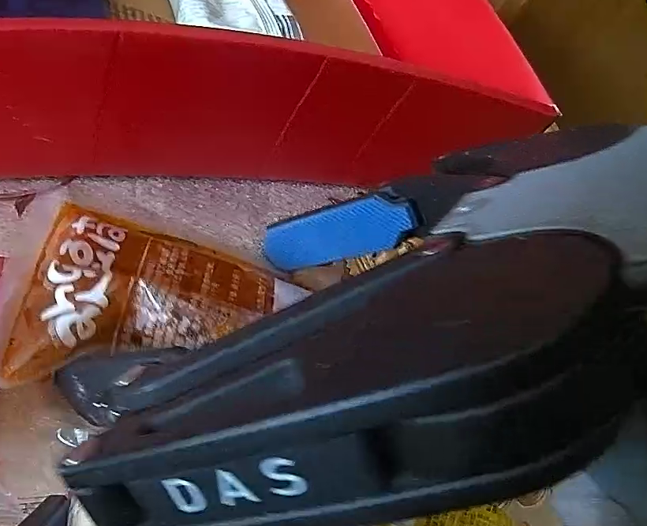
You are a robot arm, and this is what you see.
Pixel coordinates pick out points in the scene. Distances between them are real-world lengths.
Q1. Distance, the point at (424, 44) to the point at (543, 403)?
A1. 268 mm

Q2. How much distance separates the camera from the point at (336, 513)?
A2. 77 mm

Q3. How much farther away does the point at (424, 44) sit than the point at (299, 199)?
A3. 65 mm

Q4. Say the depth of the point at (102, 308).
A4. 151 mm

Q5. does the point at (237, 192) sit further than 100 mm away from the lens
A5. Yes

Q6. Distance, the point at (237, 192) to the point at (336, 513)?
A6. 161 mm

